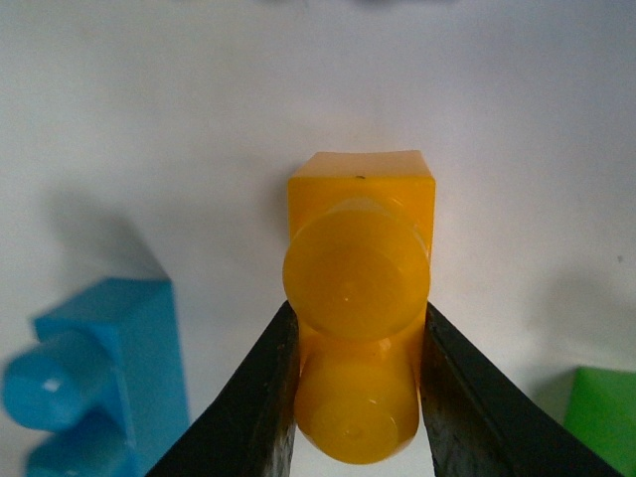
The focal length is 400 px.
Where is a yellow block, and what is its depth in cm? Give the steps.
Position in the image: (356, 275)
Edges: (289, 301), (424, 309)
Size in the image = sqrt((424 - 289)**2 + (309 - 301)**2) = 135 px
True size ~ 2.7 cm
Distance from the camera = focal length * true size / size in the image = 400 * 2.7 / 135 = 8.0 cm
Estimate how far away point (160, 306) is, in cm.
16.0
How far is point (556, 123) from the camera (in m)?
0.126
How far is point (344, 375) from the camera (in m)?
0.085
